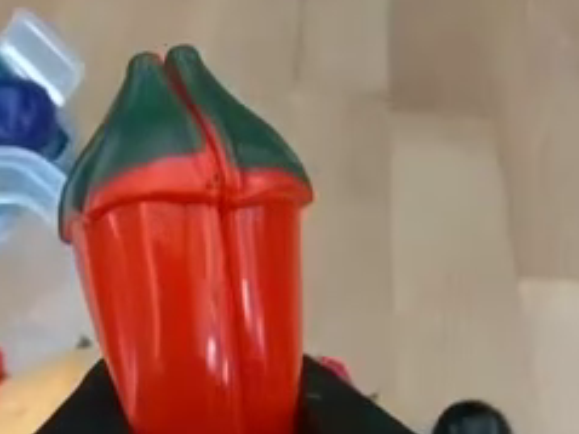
Estimate the camera's range to the surface at (439, 389). Give it in centimetres. Format: JSON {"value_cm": 28.7}
Estimate the camera's range to the surface at (156, 236). Give it in centimetres. Format: JSON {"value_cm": 8.2}
Estimate the camera's range to the red toy pepper at (190, 323). Give it in centimetres. Format: JSON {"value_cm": 8.1}
Estimate the camera's range to the surface at (381, 333). Give it in centimetres. Format: JSON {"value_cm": 30.3}
Estimate the camera's range to the surface at (531, 144). Give it in centimetres. Format: JSON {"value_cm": 38.6}
Estimate the camera's range to the surface at (42, 136). Give it in centimetres. Format: JSON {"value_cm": 33.5}
please estimate depth for the surface at (350, 403)
Give it in centimetres. Format: JSON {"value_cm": 9.0}
